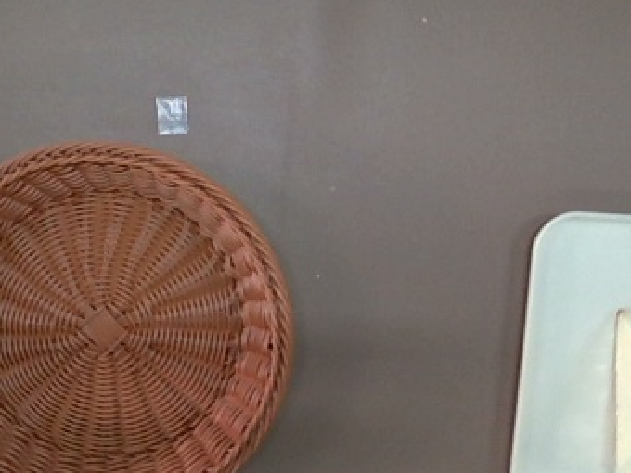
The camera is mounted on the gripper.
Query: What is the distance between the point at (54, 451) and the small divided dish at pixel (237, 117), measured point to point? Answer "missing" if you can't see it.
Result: missing
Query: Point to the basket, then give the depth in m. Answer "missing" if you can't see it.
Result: (101, 332), 0.567 m
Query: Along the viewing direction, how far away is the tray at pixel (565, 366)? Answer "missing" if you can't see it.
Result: 0.626 m.
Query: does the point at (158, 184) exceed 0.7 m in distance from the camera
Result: Nope.
